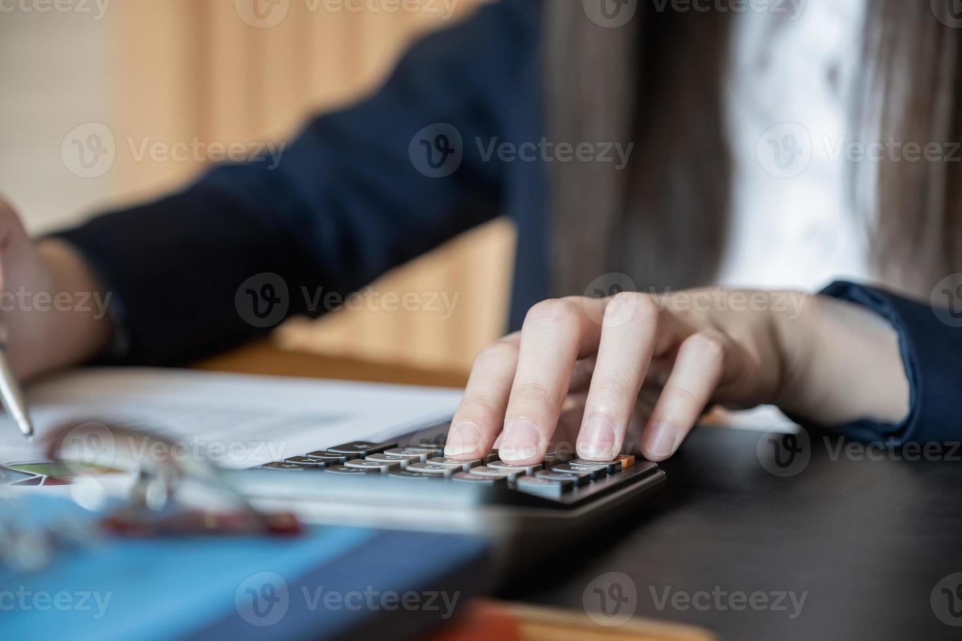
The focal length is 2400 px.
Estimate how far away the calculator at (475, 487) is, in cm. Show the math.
Endpoints: (234, 474), (665, 479)
Real size ≈ 11.3 cm
Apparent size = √((665 − 234)² + (479 − 474)²) = 431 px
Depth = focal length × real size ÷ apparent size = 2400 × 11.3 ÷ 431 = 62.9 cm
